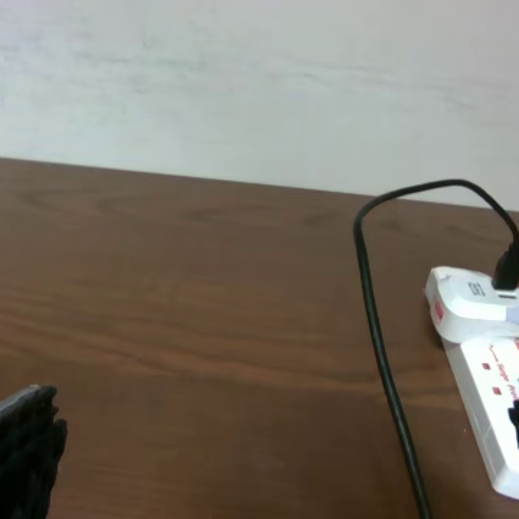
Measured from the fingertips, the white adapter near (485, 317) is 273 millimetres away.
